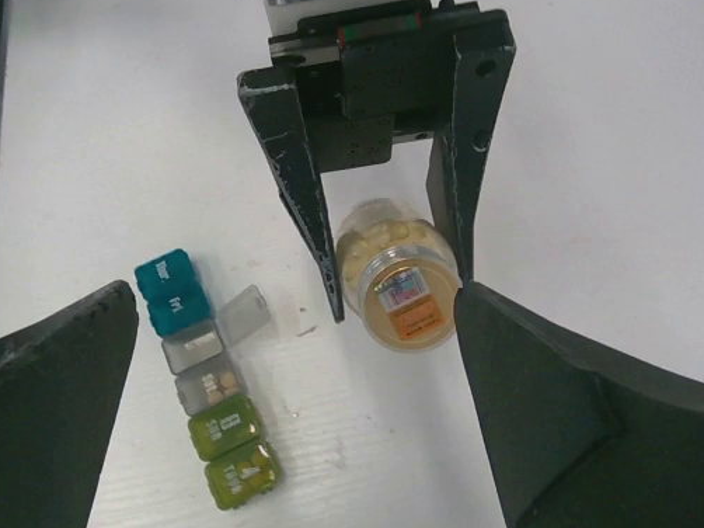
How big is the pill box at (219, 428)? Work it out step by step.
Actual size: about 4.2 cm
Endpoints: (192, 442), (256, 412)
Size in pixels = sqrt((256 - 192)^2 + (442 - 412)^2) = 71 px
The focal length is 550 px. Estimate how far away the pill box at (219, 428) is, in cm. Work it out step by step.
Distance = focal length * actual size / size in pixels = 550 * 4.2 / 71 = 32.5 cm
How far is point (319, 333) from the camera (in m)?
0.38
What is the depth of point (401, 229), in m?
0.23
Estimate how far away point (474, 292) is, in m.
0.14
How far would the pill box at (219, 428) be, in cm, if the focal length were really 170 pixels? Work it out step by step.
Distance = focal length * actual size / size in pixels = 170 * 4.2 / 71 = 10.1 cm
